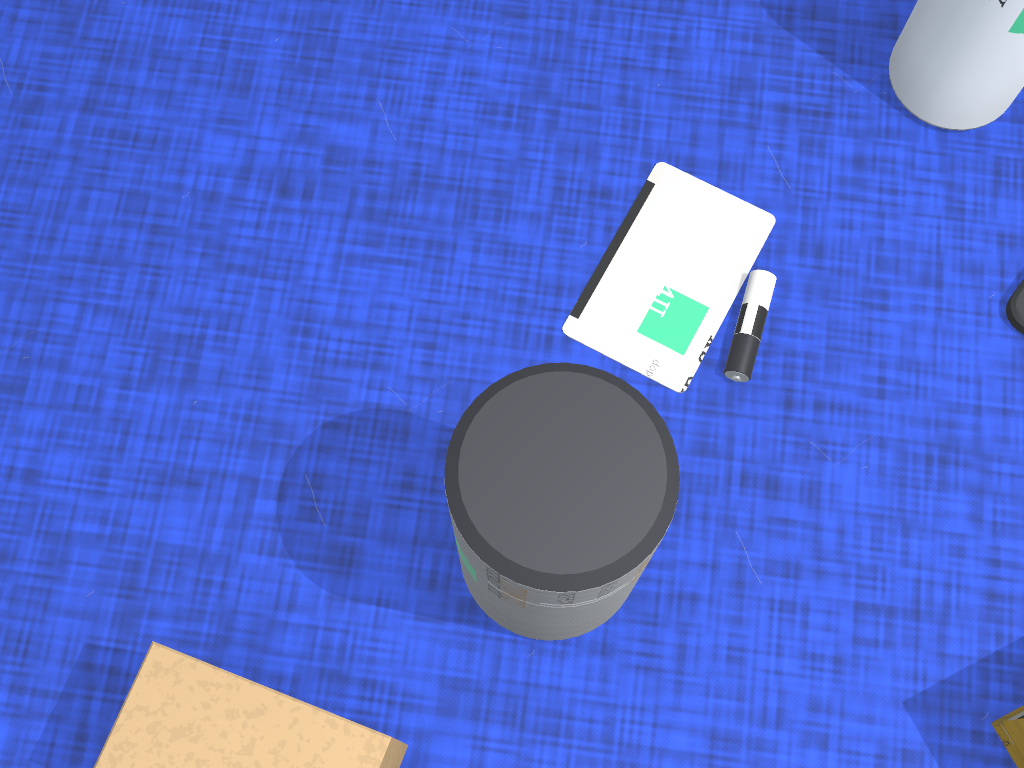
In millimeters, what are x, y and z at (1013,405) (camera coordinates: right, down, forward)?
(193, 8, 480)

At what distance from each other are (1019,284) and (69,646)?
1.270 ft

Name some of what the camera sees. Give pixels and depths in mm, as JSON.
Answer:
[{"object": "card", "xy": [669, 276], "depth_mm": 496}]

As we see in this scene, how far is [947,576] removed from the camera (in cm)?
46.0

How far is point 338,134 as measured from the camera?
0.516 metres

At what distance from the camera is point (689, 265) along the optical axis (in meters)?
0.497

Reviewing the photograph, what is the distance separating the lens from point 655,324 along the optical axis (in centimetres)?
48.9

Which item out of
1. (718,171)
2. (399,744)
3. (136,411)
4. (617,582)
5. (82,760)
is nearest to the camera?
(617,582)

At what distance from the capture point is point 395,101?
0.521 meters

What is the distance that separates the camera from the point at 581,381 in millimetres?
354

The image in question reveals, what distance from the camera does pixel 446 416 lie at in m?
0.478

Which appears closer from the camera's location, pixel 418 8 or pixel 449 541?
pixel 449 541

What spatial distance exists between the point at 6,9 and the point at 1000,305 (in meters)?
0.431

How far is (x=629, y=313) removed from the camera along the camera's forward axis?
0.491 m

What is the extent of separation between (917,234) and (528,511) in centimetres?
24.5

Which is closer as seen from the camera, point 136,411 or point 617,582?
point 617,582

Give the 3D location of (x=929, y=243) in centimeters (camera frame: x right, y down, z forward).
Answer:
(16.8, -5.6, 50.1)
